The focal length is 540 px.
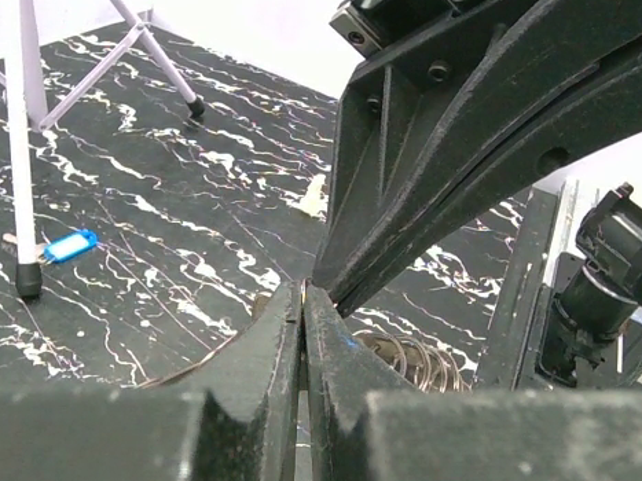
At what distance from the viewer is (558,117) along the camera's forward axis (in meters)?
0.14

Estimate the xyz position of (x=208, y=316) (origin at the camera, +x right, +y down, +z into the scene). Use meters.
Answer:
(-0.095, 0.064, 0.455)

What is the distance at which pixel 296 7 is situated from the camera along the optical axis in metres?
0.81

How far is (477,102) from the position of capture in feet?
0.45

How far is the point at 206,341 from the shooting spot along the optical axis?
1.432 ft

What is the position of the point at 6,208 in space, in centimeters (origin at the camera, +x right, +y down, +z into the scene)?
(-29.9, -3.1, 50.0)

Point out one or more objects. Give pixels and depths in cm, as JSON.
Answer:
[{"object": "blue key", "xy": [69, 248], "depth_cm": 47.5}]

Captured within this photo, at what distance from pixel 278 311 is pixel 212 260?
1.315 feet

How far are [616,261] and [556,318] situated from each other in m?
0.10

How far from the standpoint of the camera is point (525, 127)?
0.14 m

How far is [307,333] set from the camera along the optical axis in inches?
4.37

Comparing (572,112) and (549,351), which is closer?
(572,112)

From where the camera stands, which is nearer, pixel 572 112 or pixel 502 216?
pixel 572 112

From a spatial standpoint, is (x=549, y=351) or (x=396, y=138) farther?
(x=549, y=351)

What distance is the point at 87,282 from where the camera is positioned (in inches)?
17.90

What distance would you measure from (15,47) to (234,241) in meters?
0.25

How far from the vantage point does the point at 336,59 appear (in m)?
0.83

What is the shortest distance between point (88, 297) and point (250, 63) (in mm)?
531
